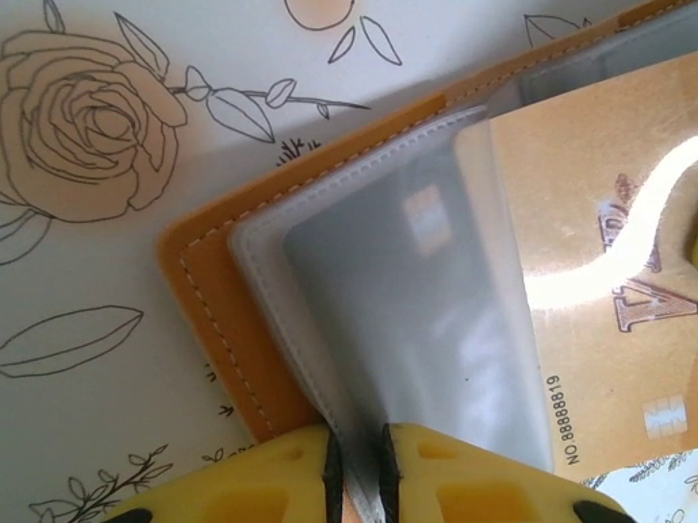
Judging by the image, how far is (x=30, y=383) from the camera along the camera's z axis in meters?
0.076

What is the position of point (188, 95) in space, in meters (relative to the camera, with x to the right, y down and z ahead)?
(-0.024, -0.025, 0.079)

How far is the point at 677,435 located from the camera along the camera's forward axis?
0.110 metres

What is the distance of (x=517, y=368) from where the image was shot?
0.104 m

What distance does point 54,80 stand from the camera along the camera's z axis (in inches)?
2.79

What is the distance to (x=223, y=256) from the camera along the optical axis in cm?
8.2

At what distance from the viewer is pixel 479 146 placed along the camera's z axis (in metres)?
0.089

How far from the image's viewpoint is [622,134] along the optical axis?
85 mm

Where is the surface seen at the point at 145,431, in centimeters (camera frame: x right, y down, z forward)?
(-3.3, 2.7, 8.4)

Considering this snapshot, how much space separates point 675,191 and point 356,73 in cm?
5.9

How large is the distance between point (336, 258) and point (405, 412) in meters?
0.032

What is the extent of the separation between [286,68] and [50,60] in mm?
34

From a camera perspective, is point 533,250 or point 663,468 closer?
point 533,250

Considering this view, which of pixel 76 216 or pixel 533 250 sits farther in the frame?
pixel 533 250

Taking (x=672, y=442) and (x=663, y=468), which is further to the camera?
(x=663, y=468)

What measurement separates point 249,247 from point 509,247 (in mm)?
47

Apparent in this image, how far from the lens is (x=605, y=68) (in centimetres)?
10.0

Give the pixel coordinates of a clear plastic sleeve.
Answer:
[414, 270]
